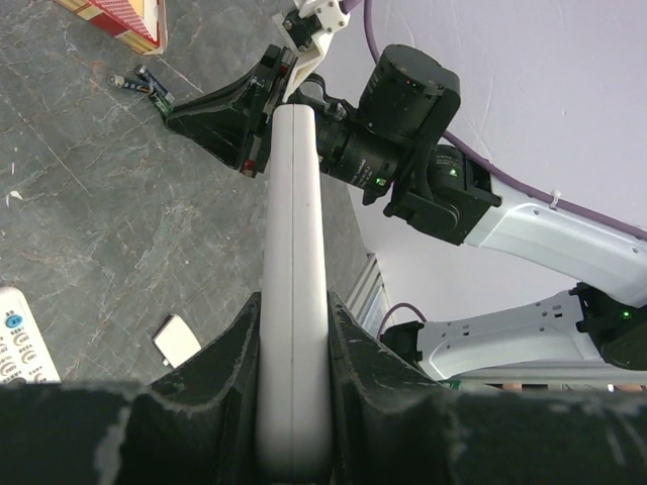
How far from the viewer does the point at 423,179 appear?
36.6 cm

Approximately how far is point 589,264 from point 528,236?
0.213 feet

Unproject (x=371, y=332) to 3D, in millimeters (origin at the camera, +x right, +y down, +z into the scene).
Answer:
(90, 171, 833)

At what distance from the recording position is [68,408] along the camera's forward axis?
0.032 meters

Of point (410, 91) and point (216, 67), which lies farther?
point (216, 67)

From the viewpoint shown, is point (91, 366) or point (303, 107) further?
point (91, 366)

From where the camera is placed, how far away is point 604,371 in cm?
74.1

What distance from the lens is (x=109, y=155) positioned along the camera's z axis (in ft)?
1.114

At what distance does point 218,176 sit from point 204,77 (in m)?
0.109

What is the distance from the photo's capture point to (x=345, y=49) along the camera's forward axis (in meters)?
0.756

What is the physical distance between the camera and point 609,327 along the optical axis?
1.444 ft

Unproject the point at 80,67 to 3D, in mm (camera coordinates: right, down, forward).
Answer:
(-187, -135, 324)

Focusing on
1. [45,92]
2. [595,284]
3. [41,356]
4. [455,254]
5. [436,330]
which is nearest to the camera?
[41,356]

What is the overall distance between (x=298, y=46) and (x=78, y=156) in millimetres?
180

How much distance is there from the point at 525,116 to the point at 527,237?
404 millimetres

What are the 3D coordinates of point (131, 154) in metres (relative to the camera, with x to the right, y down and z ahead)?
(-0.162, -0.075, 0.360)

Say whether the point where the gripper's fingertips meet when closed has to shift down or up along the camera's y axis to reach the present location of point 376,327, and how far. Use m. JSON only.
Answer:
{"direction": "down", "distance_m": 0.149}

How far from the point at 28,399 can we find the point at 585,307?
0.534 metres

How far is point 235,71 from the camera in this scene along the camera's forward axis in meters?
0.523

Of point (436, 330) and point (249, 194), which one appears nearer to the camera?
point (249, 194)

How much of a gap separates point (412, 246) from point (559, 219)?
0.493 m

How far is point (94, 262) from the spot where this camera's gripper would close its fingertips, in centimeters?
23.0

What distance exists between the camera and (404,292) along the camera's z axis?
93.0 cm

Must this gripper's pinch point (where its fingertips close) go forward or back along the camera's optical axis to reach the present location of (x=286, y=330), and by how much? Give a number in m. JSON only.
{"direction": "back", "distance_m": 0.049}

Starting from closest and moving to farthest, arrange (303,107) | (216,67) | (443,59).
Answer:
(303,107)
(216,67)
(443,59)

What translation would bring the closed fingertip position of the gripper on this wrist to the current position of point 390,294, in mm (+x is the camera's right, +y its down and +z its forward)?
(152, 92, 793)

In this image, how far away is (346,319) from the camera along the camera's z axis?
0.366 ft
